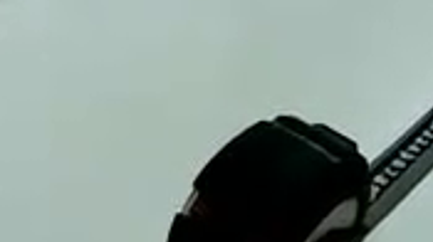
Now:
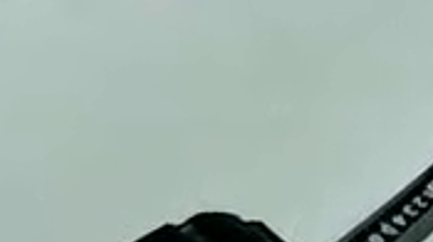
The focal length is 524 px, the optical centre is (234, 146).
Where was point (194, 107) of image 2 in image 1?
[223, 78]
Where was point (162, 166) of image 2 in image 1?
[206, 125]
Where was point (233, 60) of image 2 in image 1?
[249, 39]
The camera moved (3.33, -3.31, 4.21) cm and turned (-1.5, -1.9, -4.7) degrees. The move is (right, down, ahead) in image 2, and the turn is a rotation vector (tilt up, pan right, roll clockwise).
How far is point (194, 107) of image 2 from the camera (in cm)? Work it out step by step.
In image 1: (223, 78)
Lens distortion: small
Corrected for the turn = (223, 78) rotated by (1.5, 1.9, 4.7) degrees = (247, 64)
Shift in x = 247 - 194 = 53 px
Pixels from centre = 247 - 234 = 13 px
Depth = (focal length * move right - pixels from centre * move ahead) / shift = (524 * 3.33 - 13 * 4.21) / 53 = (1744.92 - 54.73) / 53 = 1690.19 / 53 = 31.9 cm
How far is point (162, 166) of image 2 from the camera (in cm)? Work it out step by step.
In image 1: (206, 125)
Lens distortion: small
Corrected for the turn = (206, 125) rotated by (1.5, 1.9, 4.7) degrees = (226, 110)
Shift in x = 226 - 162 = 64 px
Pixels from centre = 226 - 234 = -8 px
Depth = (focal length * move right - pixels from centre * move ahead) / shift = (524 * 3.33 - (-8) * 4.21) / 64 = (1744.92 - (-33.68)) / 64 = 1778.6 / 64 = 27.8 cm
